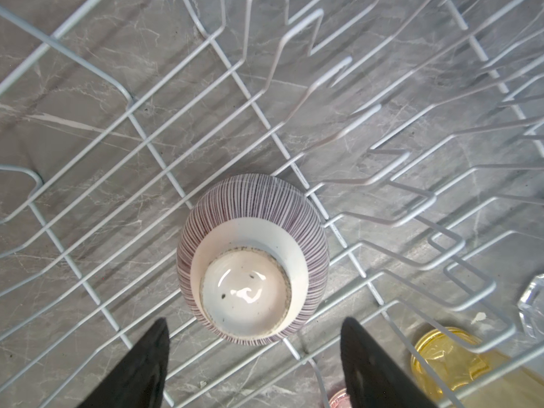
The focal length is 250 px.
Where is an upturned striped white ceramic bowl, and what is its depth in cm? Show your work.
Location: (255, 220)
Opposite edges: (179, 242), (327, 276)
Apparent span = √((327 − 179)² + (276 − 242)²) = 152 px
Actual span ≈ 9.6 cm
Distance from the camera = focal length × actual span / apparent span = 250 × 9.6 / 152 = 15.8 cm
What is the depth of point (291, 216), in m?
0.152
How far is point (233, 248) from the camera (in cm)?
13.2
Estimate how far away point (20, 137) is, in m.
0.223
